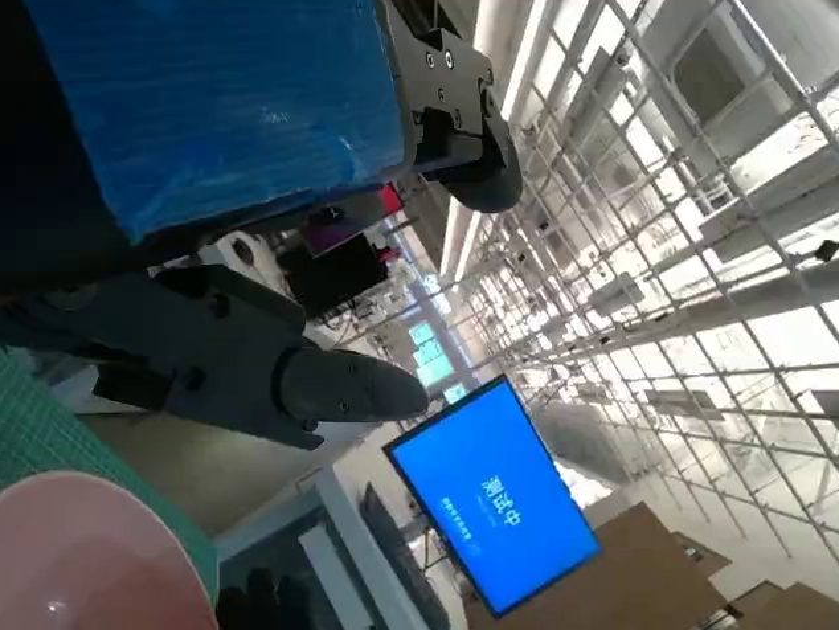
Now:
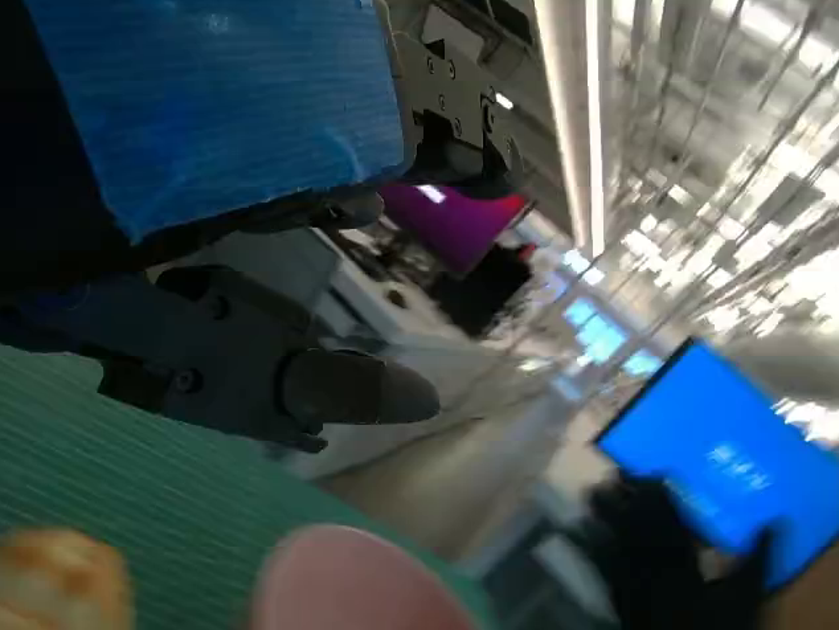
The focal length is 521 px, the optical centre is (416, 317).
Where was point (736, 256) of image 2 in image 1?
[566, 326]
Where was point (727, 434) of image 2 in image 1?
[501, 471]
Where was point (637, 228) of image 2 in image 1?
[495, 274]
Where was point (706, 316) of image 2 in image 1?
[525, 372]
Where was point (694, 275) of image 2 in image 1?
[525, 334]
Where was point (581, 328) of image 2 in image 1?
[417, 348]
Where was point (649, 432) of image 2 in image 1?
[438, 451]
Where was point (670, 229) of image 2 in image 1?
[519, 286]
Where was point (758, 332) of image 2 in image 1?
[557, 398]
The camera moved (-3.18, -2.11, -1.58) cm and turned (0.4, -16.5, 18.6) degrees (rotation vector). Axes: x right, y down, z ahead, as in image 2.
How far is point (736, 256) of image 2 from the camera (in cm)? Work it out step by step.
Match in image 1: (566, 326)
Lens distortion: small
With the camera's turn undone = (566, 326) rotated by (-0.4, 16.5, -18.6) degrees = (740, 250)
Disparity in y = 250 − 256 = -6 px, too small to triangulate
Depth by eye ≈ 457.2 cm
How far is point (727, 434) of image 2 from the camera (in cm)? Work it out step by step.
Match in image 1: (501, 471)
Lens distortion: small
With the camera's turn undone = (501, 471) rotated by (-0.4, 16.5, -18.6) degrees = (718, 427)
Disparity in x = 718 − 727 = -9 px, too small to triangulate
Depth by eye ≈ 107.2 cm
